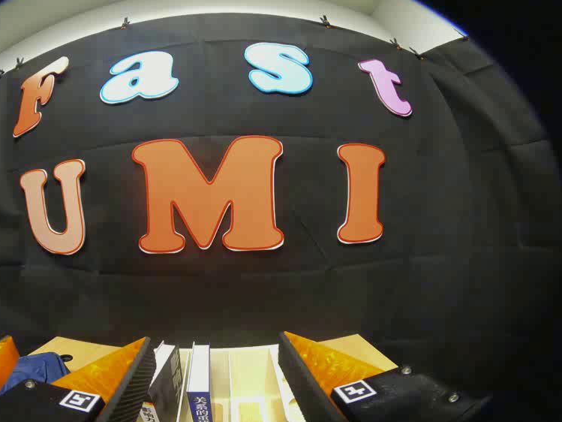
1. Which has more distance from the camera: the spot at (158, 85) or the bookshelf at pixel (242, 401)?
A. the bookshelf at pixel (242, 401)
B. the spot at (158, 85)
B.
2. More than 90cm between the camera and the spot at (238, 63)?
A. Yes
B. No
B.
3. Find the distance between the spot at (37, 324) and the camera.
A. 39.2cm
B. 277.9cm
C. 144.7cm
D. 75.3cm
A.
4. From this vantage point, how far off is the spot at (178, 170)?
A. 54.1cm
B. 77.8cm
A.
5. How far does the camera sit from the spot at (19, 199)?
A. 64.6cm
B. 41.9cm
B.
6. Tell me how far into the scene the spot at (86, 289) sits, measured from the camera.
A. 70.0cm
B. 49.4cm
B.
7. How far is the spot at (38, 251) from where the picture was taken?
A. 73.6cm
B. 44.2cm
B.
